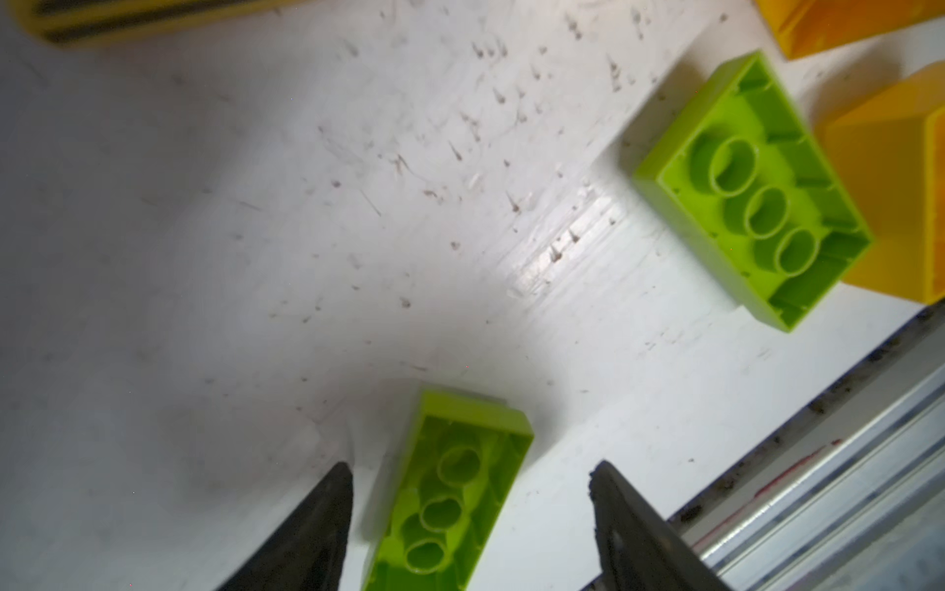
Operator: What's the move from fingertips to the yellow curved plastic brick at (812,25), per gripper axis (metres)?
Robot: 0.082 metres right, 0.104 metres up and 0.034 metres forward
